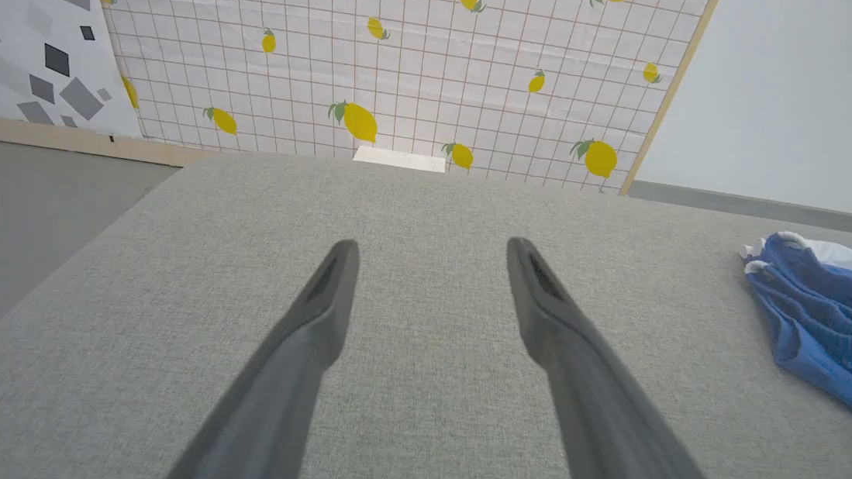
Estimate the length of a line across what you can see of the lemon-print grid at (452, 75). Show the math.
Actual span ≈ 122.7 cm
Opposite edges: (127, 75), (672, 75)
Span in pixels = 672 - 127 = 545 px
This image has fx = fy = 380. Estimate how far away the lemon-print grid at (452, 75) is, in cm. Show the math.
Distance = focal length * actual span / span in pixels = 380 * 122.7 / 545 = 85.6 cm
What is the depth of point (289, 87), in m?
0.86
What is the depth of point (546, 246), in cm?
32.1
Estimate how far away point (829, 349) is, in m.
0.23
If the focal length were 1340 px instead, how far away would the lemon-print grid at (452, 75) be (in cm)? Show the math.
Distance = focal length * actual span / span in pixels = 1340 * 122.7 / 545 = 301.7 cm
